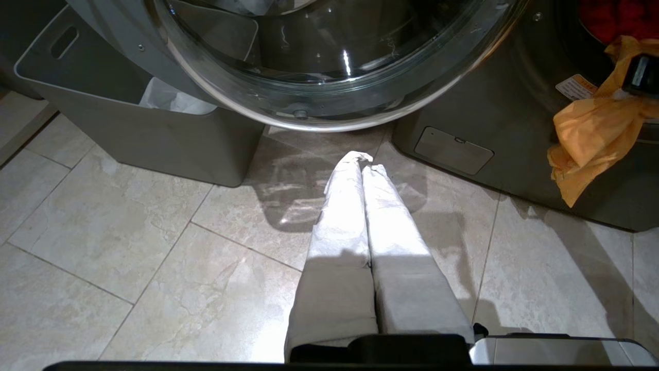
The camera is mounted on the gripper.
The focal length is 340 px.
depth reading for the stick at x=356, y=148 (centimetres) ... no stick in view
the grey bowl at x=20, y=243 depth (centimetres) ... no grey bowl in view
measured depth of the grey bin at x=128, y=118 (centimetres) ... 61.5
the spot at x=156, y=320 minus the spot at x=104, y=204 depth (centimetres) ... -10.5
